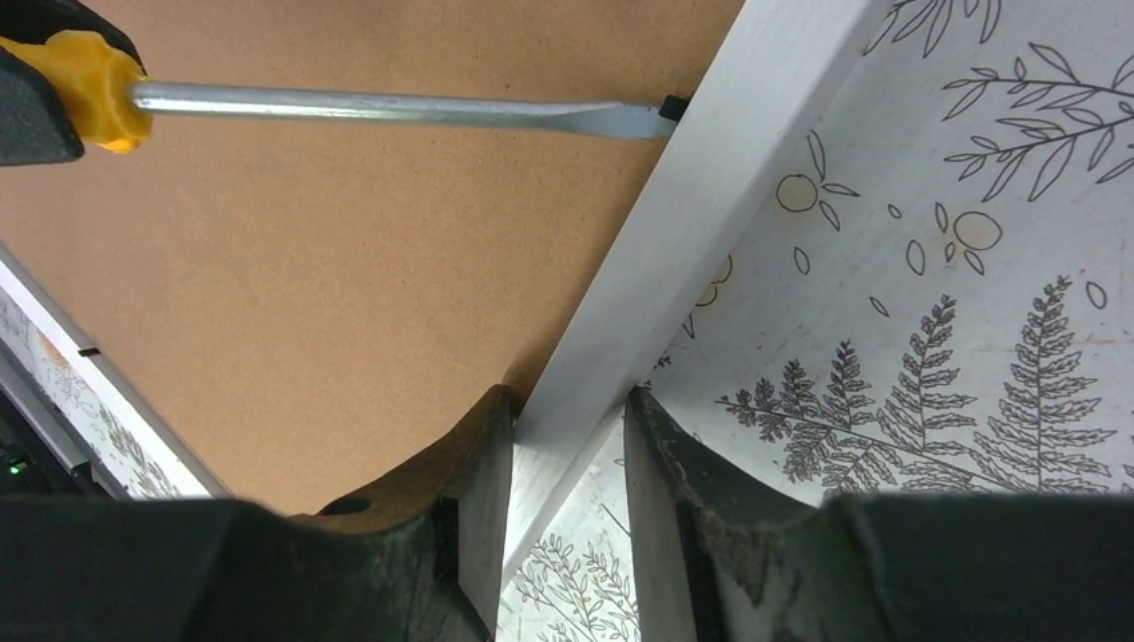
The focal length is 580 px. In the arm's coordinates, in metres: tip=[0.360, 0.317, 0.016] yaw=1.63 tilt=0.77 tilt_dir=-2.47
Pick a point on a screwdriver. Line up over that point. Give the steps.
Screwdriver: at (115, 100)
Spot straight below the gripper: (569, 398)
Gap right in the picture: about -0.037 m
Gap up in the picture: about 0.068 m
Picture right, in the arm's axes = (cos(yaw), sin(yaw)) = (cos(1.63), sin(1.63)) = (-0.059, 0.998)
Picture up, in the arm's axes = (-sin(yaw), cos(yaw)) = (-0.998, -0.059)
Move = gap right * picture right + gap up * picture up = -0.037 * (-0.059, 0.998) + 0.068 * (-0.998, -0.059) = (-0.066, -0.041) m
New position = tip + move = (0.360, 0.317) + (-0.066, -0.041) = (0.294, 0.276) m
Length of the move = sqrt((-0.066)^2 + (-0.041)^2) = 0.078 m
Lined up before moving (within 0.02 m)? 0.078 >= 0.02, so no
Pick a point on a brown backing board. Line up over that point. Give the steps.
Brown backing board: at (320, 273)
Spot straight below the gripper: (569, 398)
Gap right in the picture: about -0.089 m
Gap up in the picture: about 0.026 m
Picture right, in the arm's axes = (cos(yaw), sin(yaw)) = (cos(1.63), sin(1.63)) = (-0.059, 0.998)
Picture up, in the arm's axes = (-sin(yaw), cos(yaw)) = (-0.998, -0.059)
Move = gap right * picture right + gap up * picture up = -0.089 * (-0.059, 0.998) + 0.026 * (-0.998, -0.059) = (-0.021, -0.090) m
New position = tip + move = (0.360, 0.317) + (-0.021, -0.090) = (0.339, 0.227) m
Length of the move = sqrt((-0.021)^2 + (-0.090)^2) = 0.092 m
Lined up before moving (within 0.02 m)? 0.092 >= 0.02, so no
